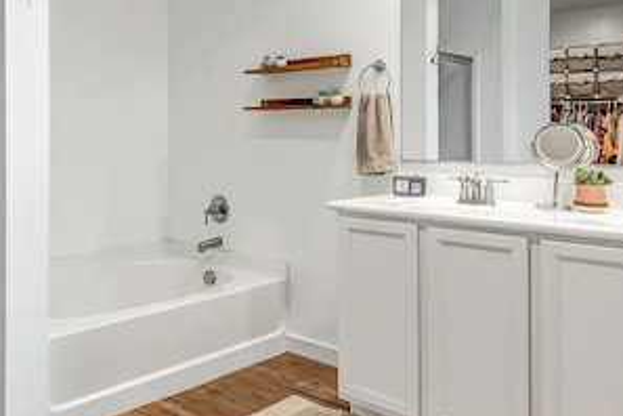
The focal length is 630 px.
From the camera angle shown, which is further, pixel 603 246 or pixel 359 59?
pixel 359 59

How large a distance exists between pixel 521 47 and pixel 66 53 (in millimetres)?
2454

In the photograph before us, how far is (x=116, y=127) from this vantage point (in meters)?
3.83

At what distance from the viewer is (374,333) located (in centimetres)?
263

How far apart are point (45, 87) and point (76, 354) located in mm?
1095

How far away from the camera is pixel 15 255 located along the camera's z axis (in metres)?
2.21

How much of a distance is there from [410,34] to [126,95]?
6.01 ft

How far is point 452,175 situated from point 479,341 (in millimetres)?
879

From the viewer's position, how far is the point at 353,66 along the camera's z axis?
3.23 metres

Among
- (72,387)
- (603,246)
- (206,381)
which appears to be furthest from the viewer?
(206,381)

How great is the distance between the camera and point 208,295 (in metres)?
3.20

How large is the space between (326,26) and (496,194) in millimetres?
1210

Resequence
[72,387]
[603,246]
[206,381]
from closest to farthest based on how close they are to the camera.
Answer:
[603,246], [72,387], [206,381]

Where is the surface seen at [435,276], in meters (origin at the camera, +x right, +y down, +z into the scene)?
(0.43, 0.24, 2.44)

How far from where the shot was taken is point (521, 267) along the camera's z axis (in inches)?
88.3

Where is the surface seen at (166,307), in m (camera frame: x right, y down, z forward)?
(-0.68, 0.46, 2.93)

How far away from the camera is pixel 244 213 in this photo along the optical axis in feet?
12.3

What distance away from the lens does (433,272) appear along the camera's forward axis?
2.45m

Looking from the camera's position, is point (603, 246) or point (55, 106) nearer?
point (603, 246)

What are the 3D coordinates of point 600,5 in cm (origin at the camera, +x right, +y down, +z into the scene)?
(110, -79, 257)

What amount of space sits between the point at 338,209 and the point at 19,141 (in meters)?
1.29

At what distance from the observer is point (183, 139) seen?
13.3 feet
